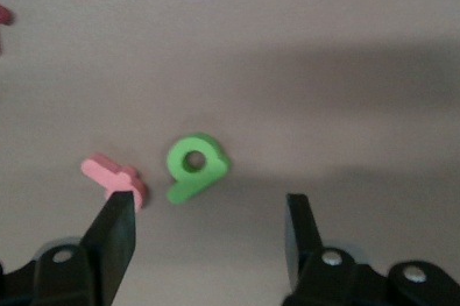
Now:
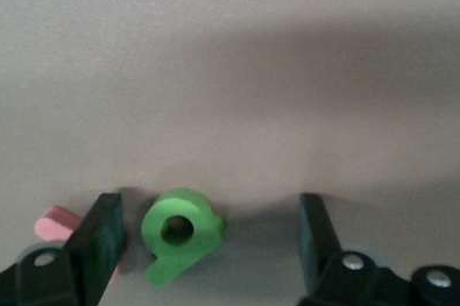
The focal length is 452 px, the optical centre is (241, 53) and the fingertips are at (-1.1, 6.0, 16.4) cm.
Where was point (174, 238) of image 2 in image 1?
[191, 167]
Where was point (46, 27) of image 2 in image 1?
[105, 4]
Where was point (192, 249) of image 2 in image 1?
[205, 176]
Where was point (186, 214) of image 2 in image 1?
[202, 150]
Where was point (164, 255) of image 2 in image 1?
[183, 179]
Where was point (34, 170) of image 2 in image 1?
[86, 114]
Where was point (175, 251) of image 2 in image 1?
[191, 177]
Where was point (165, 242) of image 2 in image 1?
[184, 170]
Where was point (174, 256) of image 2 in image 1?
[190, 180]
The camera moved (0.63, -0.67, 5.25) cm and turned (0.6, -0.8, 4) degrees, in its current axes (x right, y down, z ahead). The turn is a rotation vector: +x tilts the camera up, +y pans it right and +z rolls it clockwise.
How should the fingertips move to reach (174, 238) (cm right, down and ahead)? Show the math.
Match in image 1: (191, 167)
Lens distortion: small
With the camera's turn undone = (191, 167) rotated by (-0.6, 0.8, -4) degrees = (205, 175)
Disparity in y = 175 - 238 = -63 px
Pixels from centre = 175 - 53 = 122 px
Depth = (focal length * move down - pixels from centre * move ahead) / disparity = (452 * (-0.67) - 122 * 5.25) / (-63) = (-302.84 - 640.5) / (-63) = -943.34 / (-63) = 15.0 cm
Right of the camera = (x - centre x) * depth / focal length = (174 - 241) * 15.0 / 452 = -2.2 cm
Down from the camera = (y - centre y) * depth / focal length = (238 - 53) * 15.0 / 452 = 6.1 cm
From the fingertips = (right, down, depth) - fingertips = (-2.2, 6.1, 15.0) - (-1.1, 6.0, 16.4) = (-1.1, 0.1, -1.4) cm
Would the fingertips close on that exact spot? yes
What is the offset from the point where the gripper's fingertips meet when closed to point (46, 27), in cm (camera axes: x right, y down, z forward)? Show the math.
Match in image 1: (105, 4)
Lens distortion: small
With the camera's turn undone = (105, 4) rotated by (-0.6, 0.8, -4) degrees = (109, 18)
Disparity in x = 109 - 46 = 63 px
Pixels from centre = 109 - 241 = -132 px
Depth = (focal length * move right - pixels from centre * move ahead) / disparity = (452 * 0.63 - (-132) * 5.25) / 63 = (284.76 - (-693)) / 63 = 977.76 / 63 = 15.5 cm
Right of the camera = (x - centre x) * depth / focal length = (46 - 241) * 15.5 / 452 = -6.7 cm
Down from the camera = (y - centre y) * depth / focal length = (27 - 53) * 15.5 / 452 = -0.9 cm
From the fingertips = (right, down, depth) - fingertips = (-6.7, -0.9, 15.5) - (-1.1, 6.0, 16.4) = (-5.6, -6.9, -0.9) cm
Would the fingertips close on that exact spot? no
